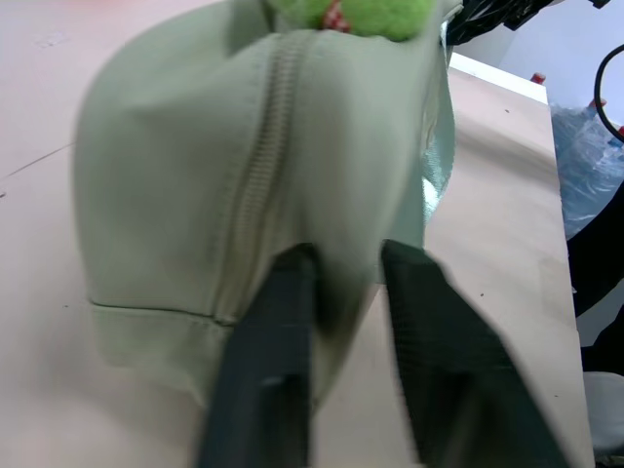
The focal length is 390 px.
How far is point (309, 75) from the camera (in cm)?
8.6
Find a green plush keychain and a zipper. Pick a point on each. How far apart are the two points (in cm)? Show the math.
Green plush keychain: at (397, 19), depth ≈ 9.8 cm
Zipper: at (246, 234), depth ≈ 10.0 cm
Difference in the image plane ≈ 6.7 cm
Depth difference = 10.0 − 9.8 = 0.2 cm
Total distance = √(difference in the image plane² + depth difference²) = √(6.7² + 0.2²) = 6.7 cm
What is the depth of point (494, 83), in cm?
59.8
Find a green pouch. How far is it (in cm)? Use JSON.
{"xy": [237, 141], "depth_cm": 9.1}
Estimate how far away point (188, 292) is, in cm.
10.8
